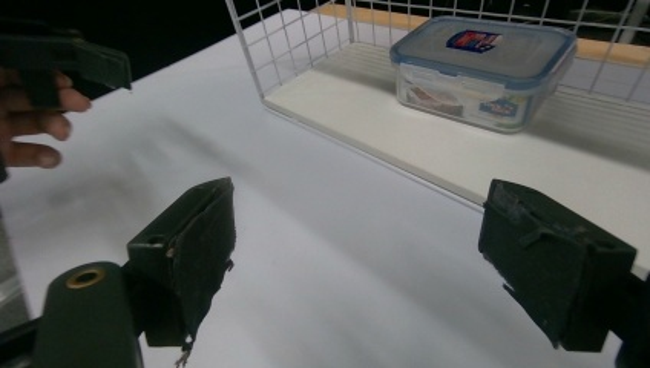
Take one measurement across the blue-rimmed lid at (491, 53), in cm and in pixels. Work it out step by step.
True span: about 12.2 cm
Edge pixels: (396, 43), (559, 61)
Span in pixels = sqrt((559 - 396)^2 + (61 - 43)^2) = 164 px
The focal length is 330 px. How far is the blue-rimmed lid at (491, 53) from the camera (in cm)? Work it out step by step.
Depth = focal length * true span / span in pixels = 330 * 12.2 / 164 = 24.5 cm
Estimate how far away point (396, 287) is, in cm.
20.2
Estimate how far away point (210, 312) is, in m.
0.210
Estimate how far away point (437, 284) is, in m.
0.199
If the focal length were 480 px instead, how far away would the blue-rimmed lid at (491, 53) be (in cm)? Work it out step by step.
Depth = focal length * true span / span in pixels = 480 * 12.2 / 164 = 35.7 cm
